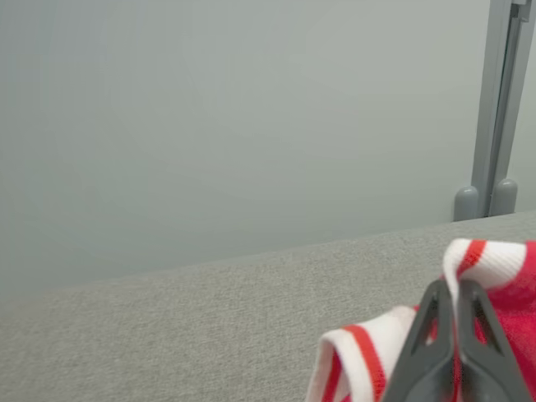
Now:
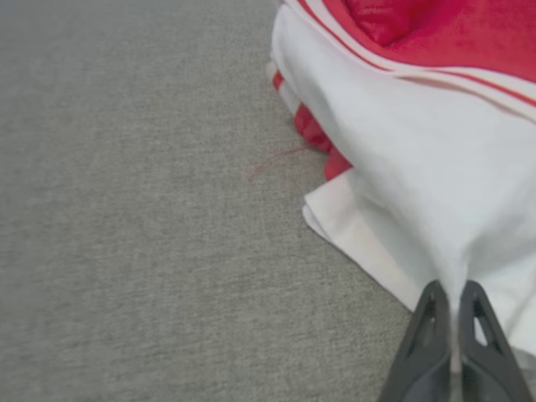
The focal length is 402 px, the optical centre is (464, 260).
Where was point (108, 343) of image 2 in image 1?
out of view
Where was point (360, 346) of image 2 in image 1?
out of view
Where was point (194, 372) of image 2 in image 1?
out of view
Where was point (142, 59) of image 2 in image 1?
out of view
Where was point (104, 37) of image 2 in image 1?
out of view
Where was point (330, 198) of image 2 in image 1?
out of view
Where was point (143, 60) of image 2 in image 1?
out of view
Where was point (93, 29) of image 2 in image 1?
out of view
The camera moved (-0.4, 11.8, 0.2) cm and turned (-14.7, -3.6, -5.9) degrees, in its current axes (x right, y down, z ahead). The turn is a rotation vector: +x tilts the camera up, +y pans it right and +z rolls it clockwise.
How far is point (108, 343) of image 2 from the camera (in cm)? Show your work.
Same point in image 1: out of view, so can't triangulate
Depth by eye ≈ 10.3 cm
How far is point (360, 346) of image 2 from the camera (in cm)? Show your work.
Same point in image 1: out of view, so can't triangulate
Depth by eye ≈ 11.1 cm
